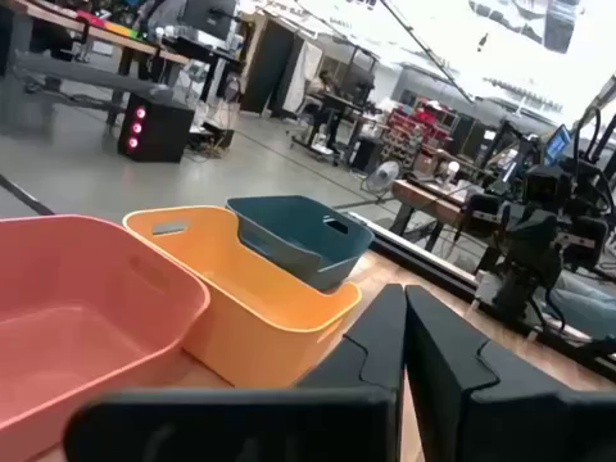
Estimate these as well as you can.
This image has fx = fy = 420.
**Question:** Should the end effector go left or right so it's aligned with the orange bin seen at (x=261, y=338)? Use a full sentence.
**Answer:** Relative to my fingers, the orange bin seen at (x=261, y=338) is on my left.

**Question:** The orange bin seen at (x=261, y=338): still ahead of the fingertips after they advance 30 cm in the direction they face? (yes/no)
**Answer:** No.

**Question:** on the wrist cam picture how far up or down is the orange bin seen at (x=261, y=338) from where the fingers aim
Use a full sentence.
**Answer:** In the gripper frame, the vertical correction needed to align with the orange bin seen at (x=261, y=338) is 12.0 cm down.

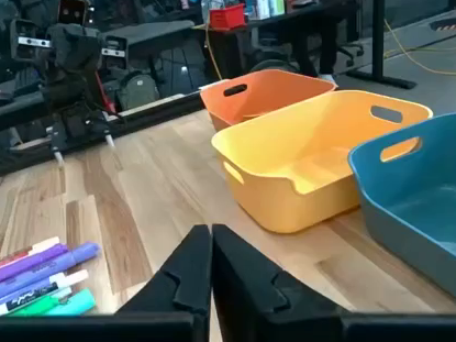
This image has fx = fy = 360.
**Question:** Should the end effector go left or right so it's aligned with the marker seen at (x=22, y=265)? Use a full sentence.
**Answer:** Relative to my fingers, the marker seen at (x=22, y=265) is on my left.

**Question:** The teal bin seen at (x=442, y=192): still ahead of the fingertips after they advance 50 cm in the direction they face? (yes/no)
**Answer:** No.

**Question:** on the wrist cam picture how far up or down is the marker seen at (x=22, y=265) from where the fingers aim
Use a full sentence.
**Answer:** In the gripper frame, the vertical correction needed to align with the marker seen at (x=22, y=265) is 17.9 cm down.

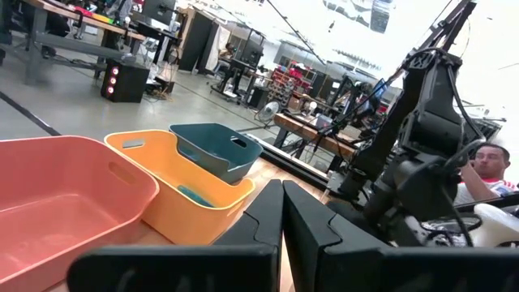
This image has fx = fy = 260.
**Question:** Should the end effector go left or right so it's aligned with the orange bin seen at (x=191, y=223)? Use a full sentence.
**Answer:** Relative to my fingers, the orange bin seen at (x=191, y=223) is on my left.

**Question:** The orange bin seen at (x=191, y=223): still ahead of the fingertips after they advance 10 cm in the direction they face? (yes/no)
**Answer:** Yes.

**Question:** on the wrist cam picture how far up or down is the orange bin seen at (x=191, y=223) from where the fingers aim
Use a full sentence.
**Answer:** In the gripper frame, the vertical correction needed to align with the orange bin seen at (x=191, y=223) is 13.5 cm down.

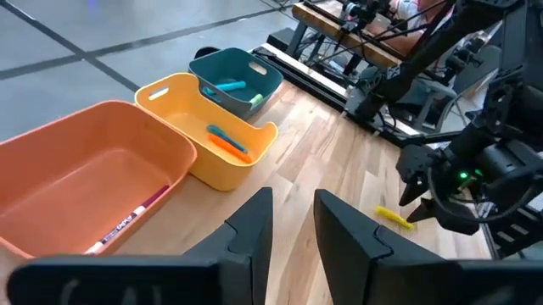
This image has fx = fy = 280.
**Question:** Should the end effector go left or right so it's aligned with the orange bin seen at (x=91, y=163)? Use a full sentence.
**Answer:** Relative to my fingers, the orange bin seen at (x=91, y=163) is on my left.

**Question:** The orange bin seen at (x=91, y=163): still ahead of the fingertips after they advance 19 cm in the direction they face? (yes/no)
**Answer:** Yes.

